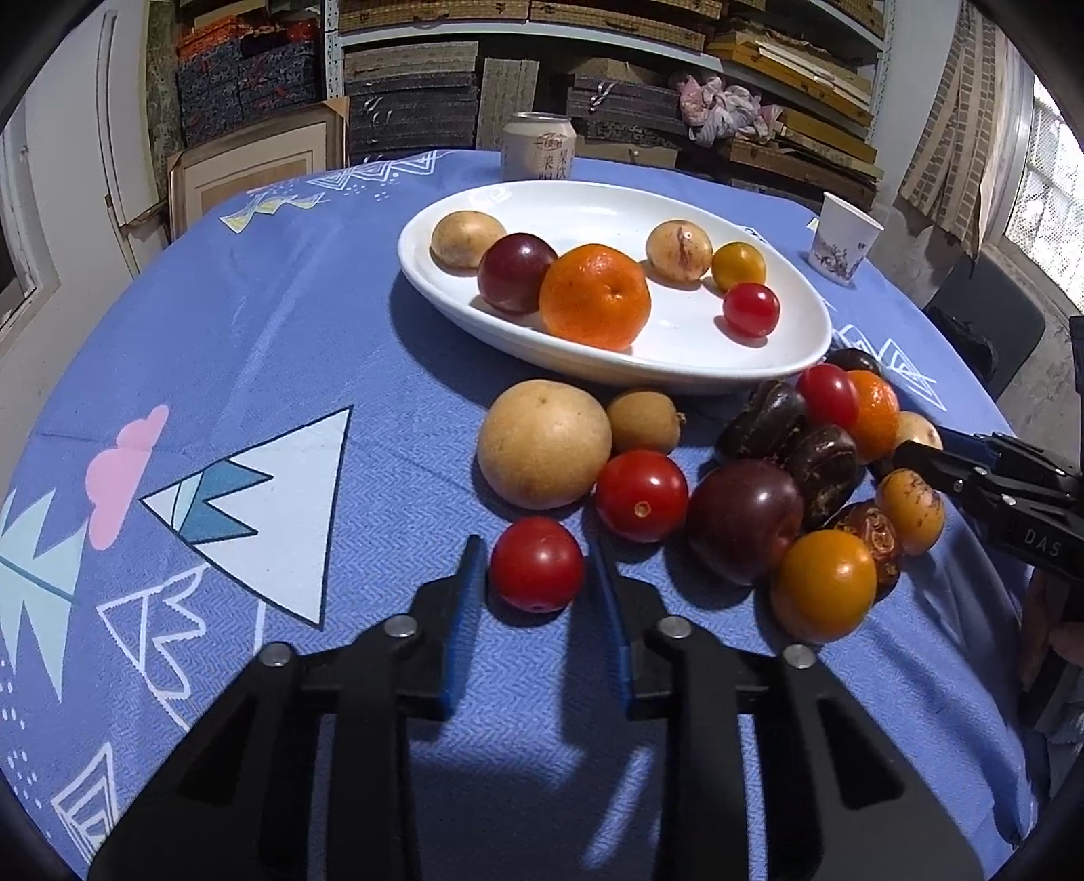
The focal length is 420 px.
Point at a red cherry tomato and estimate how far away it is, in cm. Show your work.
Location: (536, 564)
Endpoints: (489, 560), (584, 569)
Apparent size = √((584 - 489)² + (569 - 560)²) = 95 px
Actual size ≈ 2.6 cm
Depth = focal length × actual size / apparent size = 420 × 2.6 / 95 = 11.5 cm
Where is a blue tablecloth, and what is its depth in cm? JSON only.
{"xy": [271, 339], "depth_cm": 19.1}
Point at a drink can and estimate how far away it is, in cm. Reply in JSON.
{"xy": [538, 146], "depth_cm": 27.7}
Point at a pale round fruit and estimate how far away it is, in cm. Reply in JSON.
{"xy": [544, 453], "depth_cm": 12.5}
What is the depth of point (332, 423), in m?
0.158
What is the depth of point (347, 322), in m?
0.201
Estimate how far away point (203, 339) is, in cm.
18.9
